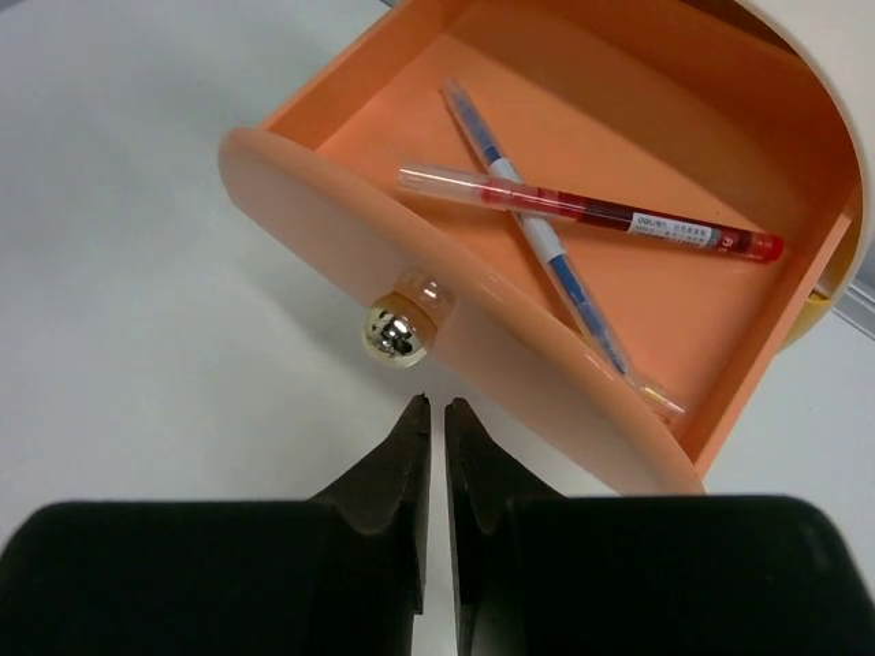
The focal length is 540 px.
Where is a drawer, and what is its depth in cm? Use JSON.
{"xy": [654, 103], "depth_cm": 22.1}
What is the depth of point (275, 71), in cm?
48.9
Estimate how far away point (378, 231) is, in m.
0.144
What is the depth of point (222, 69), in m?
0.489
